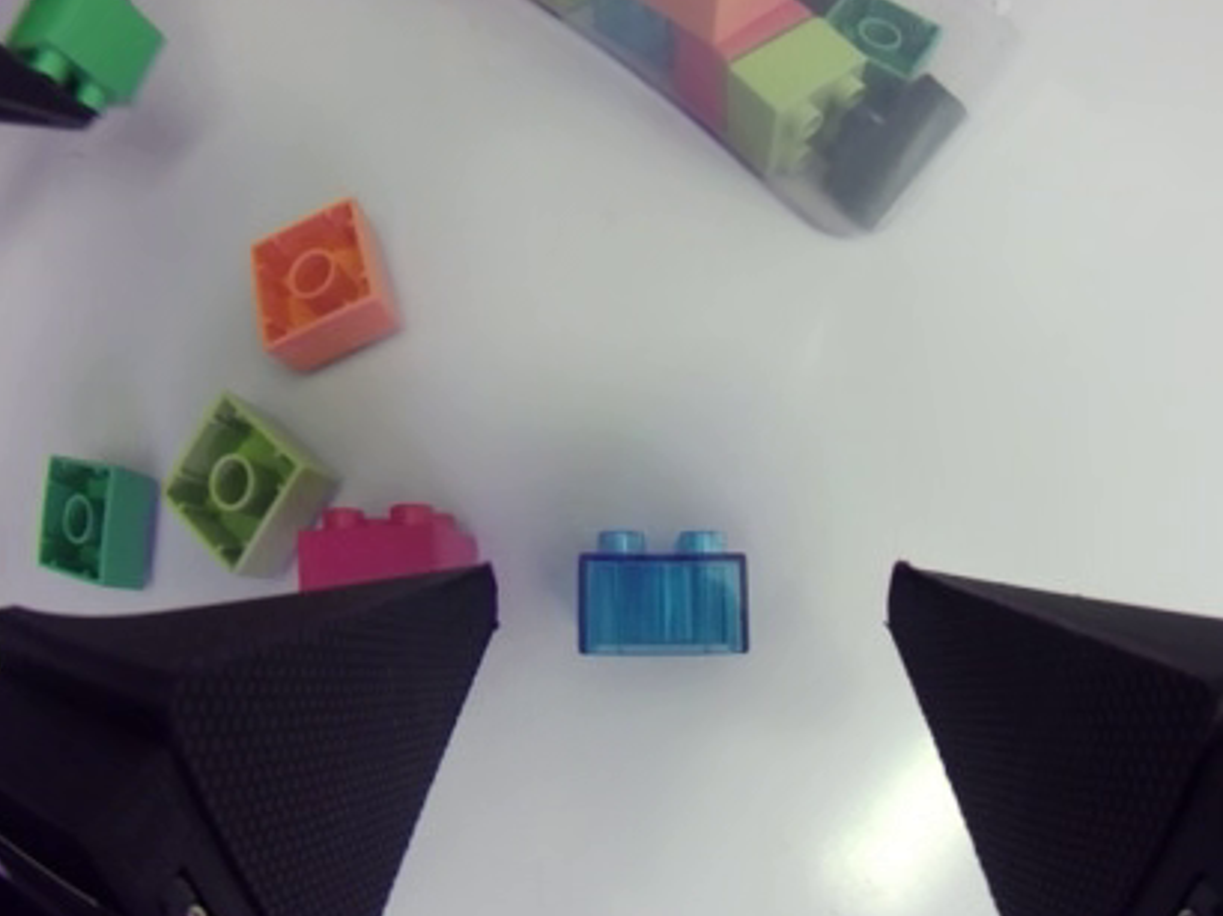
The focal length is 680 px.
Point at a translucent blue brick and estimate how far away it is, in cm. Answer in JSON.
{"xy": [666, 598], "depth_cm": 12.2}
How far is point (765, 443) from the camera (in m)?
0.163
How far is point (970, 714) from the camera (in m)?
0.077
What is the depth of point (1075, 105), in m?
0.206
